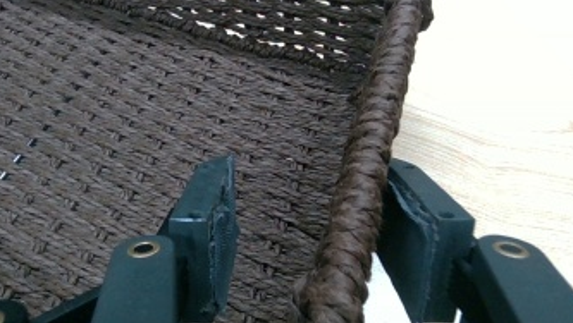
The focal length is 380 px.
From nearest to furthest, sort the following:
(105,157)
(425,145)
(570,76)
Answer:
(105,157) → (425,145) → (570,76)

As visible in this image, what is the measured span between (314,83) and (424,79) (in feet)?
0.258

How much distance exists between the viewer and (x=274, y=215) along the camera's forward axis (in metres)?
0.182

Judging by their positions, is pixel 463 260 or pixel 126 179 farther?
pixel 126 179

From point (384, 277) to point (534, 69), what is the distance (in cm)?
18.2

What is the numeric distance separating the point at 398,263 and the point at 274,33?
0.571 feet

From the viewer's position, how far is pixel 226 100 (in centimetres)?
21.8

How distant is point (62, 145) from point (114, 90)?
0.145 feet

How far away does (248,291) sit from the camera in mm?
162

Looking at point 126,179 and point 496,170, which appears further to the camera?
point 496,170

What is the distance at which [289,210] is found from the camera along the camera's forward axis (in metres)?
0.184

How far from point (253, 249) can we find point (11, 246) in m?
0.117

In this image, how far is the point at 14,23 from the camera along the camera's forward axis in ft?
0.817

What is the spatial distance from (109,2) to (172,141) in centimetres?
12.8

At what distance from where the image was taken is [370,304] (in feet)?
0.574

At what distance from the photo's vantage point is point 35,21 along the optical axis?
250 mm

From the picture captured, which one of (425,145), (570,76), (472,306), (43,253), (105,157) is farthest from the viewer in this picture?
(570,76)

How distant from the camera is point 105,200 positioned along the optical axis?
0.611 feet

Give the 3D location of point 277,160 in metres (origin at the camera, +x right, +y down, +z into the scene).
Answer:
(-0.005, 0.000, 0.198)

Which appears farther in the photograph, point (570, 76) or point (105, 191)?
point (570, 76)

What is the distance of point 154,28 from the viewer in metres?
0.247

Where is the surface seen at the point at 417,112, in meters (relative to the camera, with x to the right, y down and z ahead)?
(0.081, -0.030, 0.235)

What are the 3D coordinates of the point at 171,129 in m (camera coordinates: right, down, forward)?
(-0.065, -0.018, 0.208)
